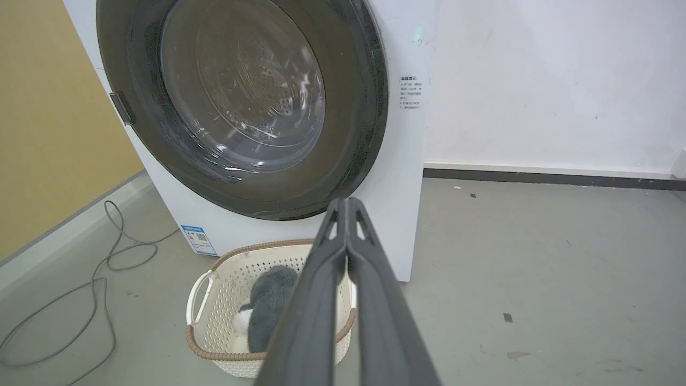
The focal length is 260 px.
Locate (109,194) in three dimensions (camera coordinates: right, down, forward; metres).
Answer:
(-0.927, 0.014, 1.017)

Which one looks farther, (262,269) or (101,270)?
(101,270)

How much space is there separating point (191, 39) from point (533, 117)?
95.0 centimetres

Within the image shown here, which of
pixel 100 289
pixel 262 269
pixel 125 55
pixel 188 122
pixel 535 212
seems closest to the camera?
pixel 125 55

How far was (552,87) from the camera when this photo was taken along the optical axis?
0.768 metres

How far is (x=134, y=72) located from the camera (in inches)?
17.21

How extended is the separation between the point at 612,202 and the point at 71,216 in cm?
186.7

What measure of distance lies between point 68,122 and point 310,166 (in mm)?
988

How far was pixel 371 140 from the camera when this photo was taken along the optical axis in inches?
15.39

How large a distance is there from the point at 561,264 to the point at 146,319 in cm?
106.7

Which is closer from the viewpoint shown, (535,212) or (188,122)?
(188,122)

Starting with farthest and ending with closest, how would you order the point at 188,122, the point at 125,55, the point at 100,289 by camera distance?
the point at 100,289, the point at 188,122, the point at 125,55

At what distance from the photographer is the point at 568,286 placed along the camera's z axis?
61.2 centimetres

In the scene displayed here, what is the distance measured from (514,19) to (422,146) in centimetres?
59.6

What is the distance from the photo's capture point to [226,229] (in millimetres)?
656

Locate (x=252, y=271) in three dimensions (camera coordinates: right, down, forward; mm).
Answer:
(-212, 190, 618)

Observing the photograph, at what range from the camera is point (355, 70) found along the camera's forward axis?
1.144 ft

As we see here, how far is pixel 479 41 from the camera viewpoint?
0.746m

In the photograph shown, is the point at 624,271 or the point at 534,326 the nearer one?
the point at 534,326

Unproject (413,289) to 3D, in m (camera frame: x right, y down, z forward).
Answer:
(0.176, 0.244, 0.647)

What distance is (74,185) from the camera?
0.902 meters

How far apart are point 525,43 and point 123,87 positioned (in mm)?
972

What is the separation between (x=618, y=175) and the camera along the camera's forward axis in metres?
0.858
